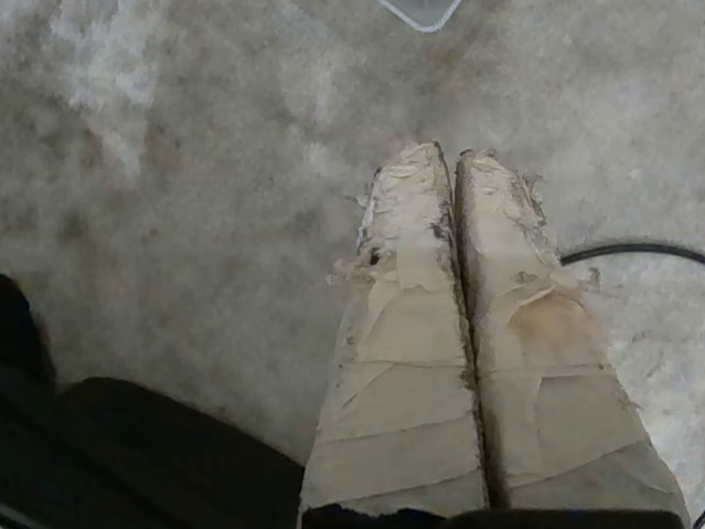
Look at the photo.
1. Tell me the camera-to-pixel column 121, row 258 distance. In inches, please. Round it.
About 20 in from the camera.
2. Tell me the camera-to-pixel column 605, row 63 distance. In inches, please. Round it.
About 17 in from the camera.
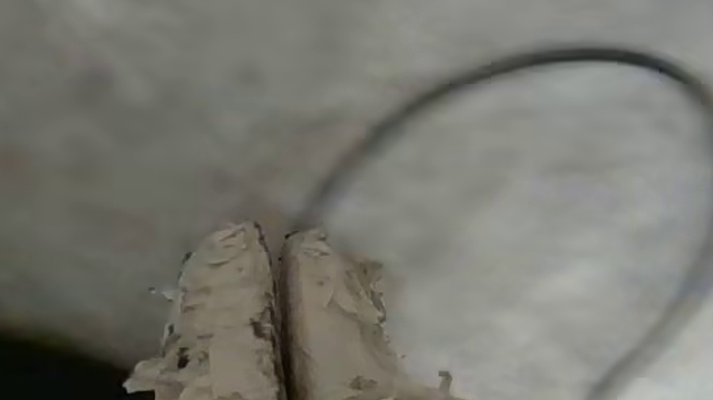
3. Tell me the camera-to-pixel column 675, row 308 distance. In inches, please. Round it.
About 22 in from the camera.
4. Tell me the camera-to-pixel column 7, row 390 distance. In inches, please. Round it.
About 17 in from the camera.
